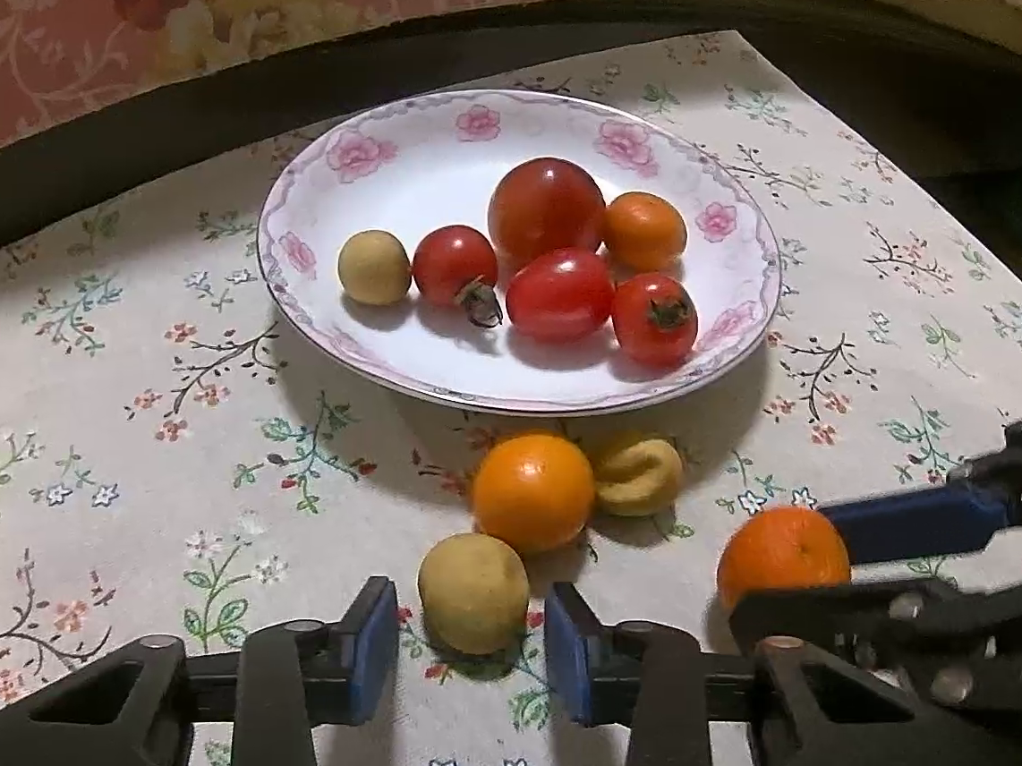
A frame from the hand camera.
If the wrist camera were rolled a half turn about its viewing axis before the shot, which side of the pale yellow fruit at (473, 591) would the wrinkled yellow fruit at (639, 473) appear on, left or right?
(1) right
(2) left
(2) left
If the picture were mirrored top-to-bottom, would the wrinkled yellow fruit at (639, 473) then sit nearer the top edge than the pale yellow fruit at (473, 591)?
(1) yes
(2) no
(2) no
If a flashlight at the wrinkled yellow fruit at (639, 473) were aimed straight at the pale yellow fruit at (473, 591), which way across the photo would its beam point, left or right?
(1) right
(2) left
(2) left
